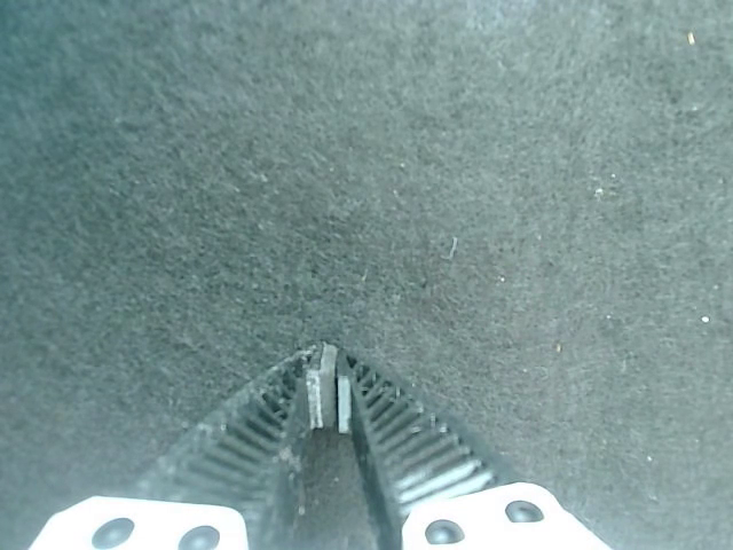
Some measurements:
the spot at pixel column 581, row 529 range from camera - 8.2 cm.
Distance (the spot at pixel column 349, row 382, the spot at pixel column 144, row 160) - 7.4 cm.
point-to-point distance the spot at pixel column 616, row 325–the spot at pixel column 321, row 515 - 9.3 cm.
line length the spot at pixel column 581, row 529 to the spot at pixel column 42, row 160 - 13.9 cm.
